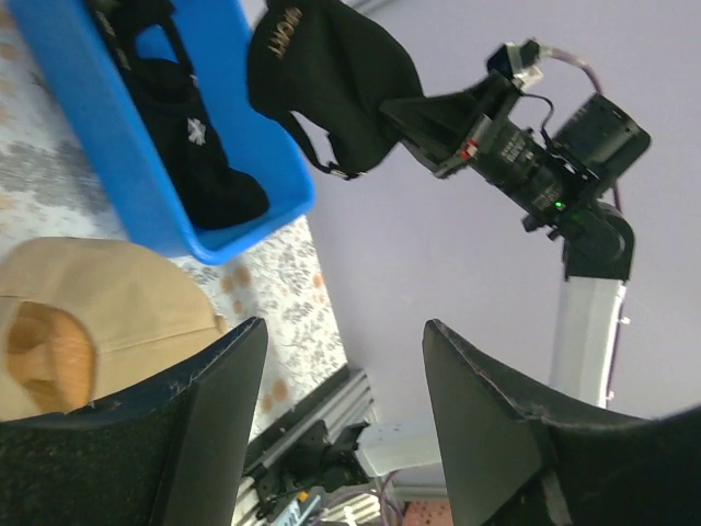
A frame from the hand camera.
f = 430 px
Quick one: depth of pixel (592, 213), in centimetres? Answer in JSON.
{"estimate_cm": 41.0}

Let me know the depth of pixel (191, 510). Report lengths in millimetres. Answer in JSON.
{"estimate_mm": 79}

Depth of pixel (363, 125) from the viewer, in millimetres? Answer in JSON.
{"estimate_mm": 389}

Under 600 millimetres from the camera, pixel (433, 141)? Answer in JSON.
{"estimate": true}

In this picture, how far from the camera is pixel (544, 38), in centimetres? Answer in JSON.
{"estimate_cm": 72.3}

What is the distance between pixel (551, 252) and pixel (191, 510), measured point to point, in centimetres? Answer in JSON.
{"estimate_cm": 81.1}

